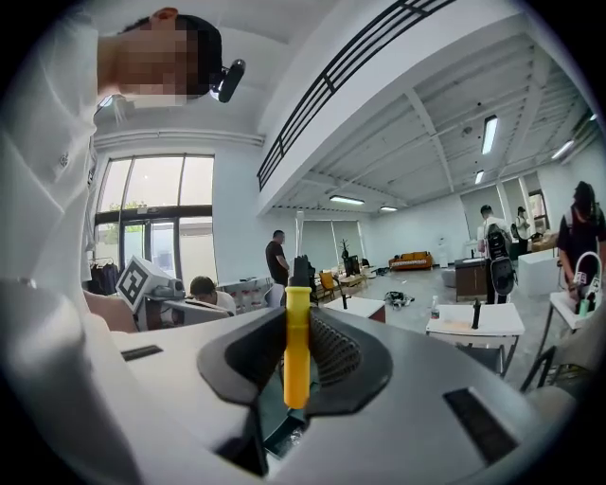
The point at (296, 364) or the spot at (281, 174): which one is nearer the camera? Answer: the point at (296, 364)
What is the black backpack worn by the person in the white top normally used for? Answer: Carrying personal belongings.
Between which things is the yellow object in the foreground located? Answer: Between the black gripper jaws.
From the camera, how far is the spot at (364, 242)? No need to be exact. Answer: 20 ft
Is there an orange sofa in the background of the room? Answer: Yes, there is an orange sofa in the background.
